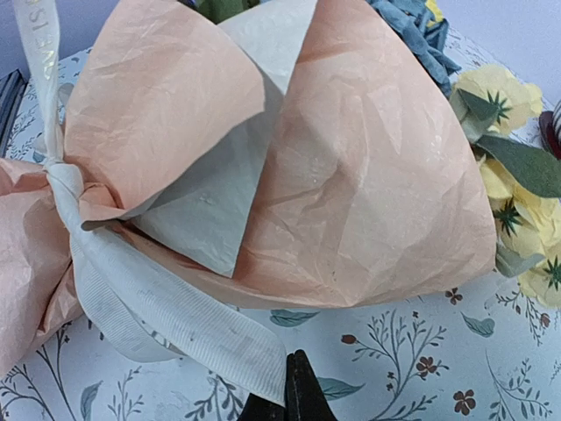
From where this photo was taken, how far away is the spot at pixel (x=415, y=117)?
0.089 m
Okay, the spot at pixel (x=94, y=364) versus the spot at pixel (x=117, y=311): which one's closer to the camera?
The spot at pixel (x=117, y=311)
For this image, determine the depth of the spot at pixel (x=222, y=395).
0.132 m
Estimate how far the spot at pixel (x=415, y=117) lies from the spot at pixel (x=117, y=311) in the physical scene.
0.134 m
